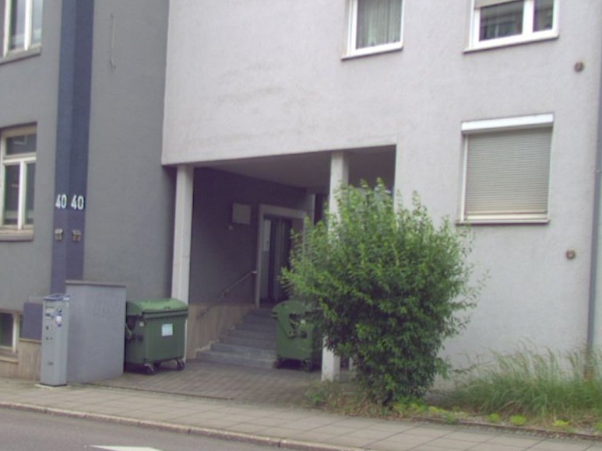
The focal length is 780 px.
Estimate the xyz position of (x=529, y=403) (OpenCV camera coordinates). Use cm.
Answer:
(288, 222, 1036)

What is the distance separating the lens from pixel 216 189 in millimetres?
18607

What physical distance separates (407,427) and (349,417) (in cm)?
94

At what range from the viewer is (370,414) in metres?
10.8

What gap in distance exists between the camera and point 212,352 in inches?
708

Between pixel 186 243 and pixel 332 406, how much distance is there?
6.69m

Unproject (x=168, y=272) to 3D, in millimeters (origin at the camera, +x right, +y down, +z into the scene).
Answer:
(-2959, 1016, 17041)

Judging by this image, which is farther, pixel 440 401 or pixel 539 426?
pixel 440 401

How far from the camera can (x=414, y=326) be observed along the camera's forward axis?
10.7 metres

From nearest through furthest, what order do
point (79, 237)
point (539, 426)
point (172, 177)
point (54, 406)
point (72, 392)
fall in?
point (539, 426), point (54, 406), point (72, 392), point (79, 237), point (172, 177)

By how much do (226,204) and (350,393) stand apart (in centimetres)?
899

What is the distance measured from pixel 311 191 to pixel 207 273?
454cm

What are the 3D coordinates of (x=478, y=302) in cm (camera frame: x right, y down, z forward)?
(278, 122, 1290)

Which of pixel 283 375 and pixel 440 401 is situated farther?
pixel 283 375

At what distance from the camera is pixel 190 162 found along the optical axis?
647 inches

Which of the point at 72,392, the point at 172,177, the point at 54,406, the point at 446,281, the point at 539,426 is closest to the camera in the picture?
the point at 539,426

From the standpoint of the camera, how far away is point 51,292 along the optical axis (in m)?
14.6

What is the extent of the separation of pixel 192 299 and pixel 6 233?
4.44 m

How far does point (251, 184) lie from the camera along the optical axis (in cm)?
1978

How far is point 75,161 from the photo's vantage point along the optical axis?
14.7 m

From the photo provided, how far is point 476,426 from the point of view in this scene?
9983mm

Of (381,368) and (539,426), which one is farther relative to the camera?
(381,368)

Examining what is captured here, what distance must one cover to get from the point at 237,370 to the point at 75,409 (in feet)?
17.4
